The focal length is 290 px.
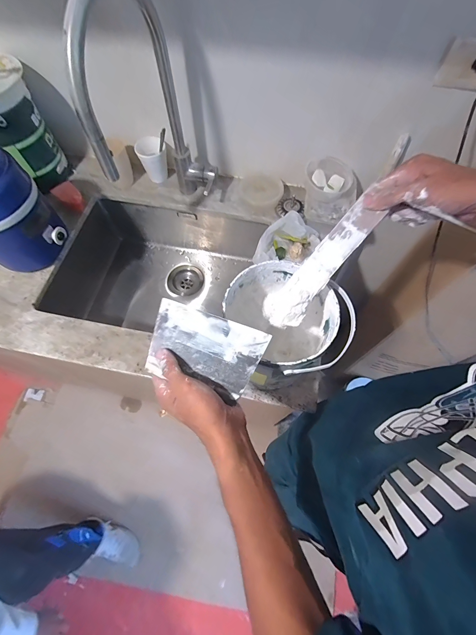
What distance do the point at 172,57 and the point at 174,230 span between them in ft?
1.32

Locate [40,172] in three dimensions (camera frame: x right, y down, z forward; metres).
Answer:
(-0.508, -0.373, 0.733)

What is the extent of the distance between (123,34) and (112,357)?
64.5cm

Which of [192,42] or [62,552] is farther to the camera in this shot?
[62,552]

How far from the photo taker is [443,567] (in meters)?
0.16

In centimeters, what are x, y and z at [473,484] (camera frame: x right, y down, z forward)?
(15.4, 10.9, 18.6)

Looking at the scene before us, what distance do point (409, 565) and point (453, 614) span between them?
3.5 centimetres

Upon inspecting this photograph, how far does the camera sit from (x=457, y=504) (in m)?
0.18

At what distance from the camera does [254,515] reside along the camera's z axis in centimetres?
28.2

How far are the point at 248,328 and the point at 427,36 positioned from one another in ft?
1.94

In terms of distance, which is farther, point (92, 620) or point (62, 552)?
point (92, 620)

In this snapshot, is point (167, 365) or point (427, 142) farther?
point (427, 142)

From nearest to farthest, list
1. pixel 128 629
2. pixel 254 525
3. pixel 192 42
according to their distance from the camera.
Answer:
pixel 254 525 → pixel 192 42 → pixel 128 629

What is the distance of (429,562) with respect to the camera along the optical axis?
0.17m

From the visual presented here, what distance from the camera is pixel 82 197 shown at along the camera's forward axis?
743 millimetres

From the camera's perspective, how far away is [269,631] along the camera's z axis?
25.5 centimetres

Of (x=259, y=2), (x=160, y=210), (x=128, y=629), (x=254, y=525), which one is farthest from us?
(x=128, y=629)

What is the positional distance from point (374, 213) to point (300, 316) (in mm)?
161

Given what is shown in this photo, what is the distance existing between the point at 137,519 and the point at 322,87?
5.137 ft

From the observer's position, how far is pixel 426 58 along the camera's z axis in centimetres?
50.5

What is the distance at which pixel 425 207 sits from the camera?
322 mm

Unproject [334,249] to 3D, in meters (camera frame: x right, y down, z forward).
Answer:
(0.129, -0.090, 0.382)

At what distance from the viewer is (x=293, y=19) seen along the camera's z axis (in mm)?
498
